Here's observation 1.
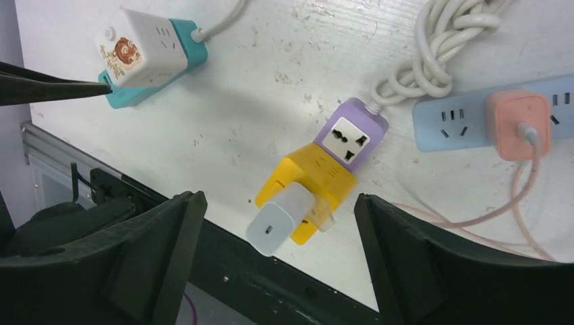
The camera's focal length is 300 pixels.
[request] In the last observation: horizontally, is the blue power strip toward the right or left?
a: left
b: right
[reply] a
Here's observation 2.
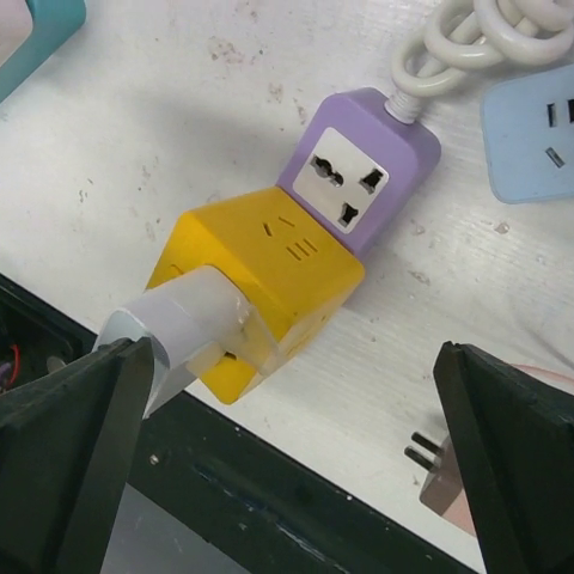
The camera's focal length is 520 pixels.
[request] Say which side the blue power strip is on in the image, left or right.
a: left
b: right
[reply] b
